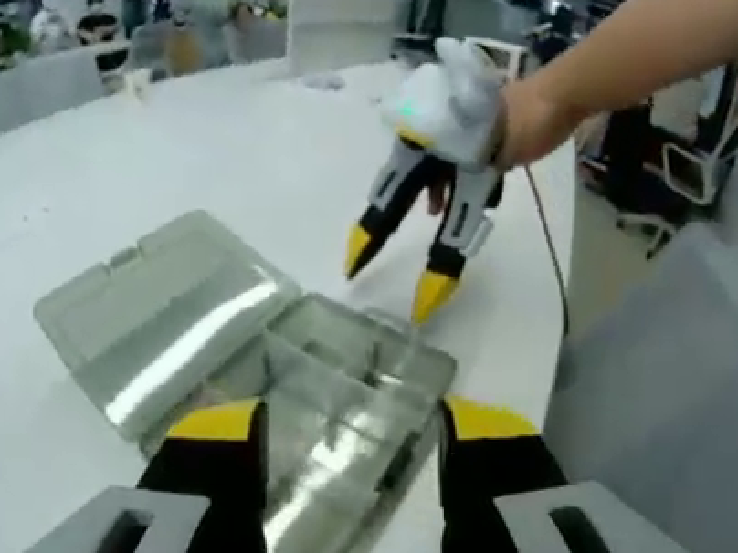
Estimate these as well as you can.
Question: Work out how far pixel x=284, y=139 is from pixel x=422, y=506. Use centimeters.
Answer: 59.8 cm

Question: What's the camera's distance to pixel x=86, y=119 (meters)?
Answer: 0.689 m

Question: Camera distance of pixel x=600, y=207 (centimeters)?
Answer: 243.9 cm

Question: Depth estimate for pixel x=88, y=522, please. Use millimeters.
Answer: 45 mm

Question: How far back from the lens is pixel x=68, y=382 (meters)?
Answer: 0.222 m

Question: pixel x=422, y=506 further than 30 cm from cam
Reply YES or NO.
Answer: NO

